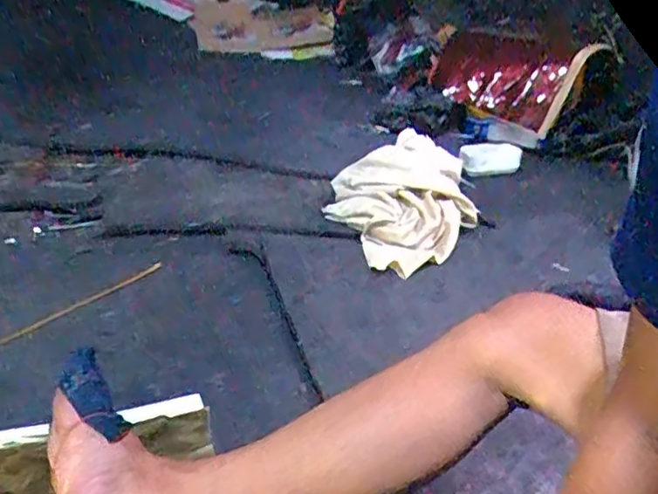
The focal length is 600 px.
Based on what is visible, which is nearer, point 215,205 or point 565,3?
point 215,205

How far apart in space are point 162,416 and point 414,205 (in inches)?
21.55

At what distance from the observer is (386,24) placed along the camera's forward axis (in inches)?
81.06

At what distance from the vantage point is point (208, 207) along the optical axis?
918mm

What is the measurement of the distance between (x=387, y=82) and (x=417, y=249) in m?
1.003

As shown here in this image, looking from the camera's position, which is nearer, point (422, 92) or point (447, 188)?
point (447, 188)

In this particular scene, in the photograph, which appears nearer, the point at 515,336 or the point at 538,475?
the point at 515,336

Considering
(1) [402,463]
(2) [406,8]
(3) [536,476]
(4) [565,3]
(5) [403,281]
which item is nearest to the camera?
(1) [402,463]

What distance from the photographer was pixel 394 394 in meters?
0.516

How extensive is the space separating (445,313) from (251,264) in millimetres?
328

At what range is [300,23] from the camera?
2146 millimetres

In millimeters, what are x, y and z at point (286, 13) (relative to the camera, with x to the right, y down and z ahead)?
(-154, -847, 2182)

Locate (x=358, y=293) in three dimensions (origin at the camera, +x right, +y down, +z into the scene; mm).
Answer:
(44, 70, 897)

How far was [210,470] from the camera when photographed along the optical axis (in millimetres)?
517

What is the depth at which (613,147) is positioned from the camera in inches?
50.05

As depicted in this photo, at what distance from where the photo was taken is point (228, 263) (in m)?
0.833

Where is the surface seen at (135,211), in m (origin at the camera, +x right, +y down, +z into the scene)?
(-0.255, -0.047, 0.793)

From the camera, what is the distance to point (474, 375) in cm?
51.2

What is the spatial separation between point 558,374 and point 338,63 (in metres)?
1.596

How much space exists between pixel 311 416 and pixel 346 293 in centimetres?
37.5

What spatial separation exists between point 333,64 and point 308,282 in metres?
1.186

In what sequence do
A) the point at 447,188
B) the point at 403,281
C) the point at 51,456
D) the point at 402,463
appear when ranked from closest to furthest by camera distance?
1. the point at 402,463
2. the point at 51,456
3. the point at 403,281
4. the point at 447,188

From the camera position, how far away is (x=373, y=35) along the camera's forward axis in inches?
78.87
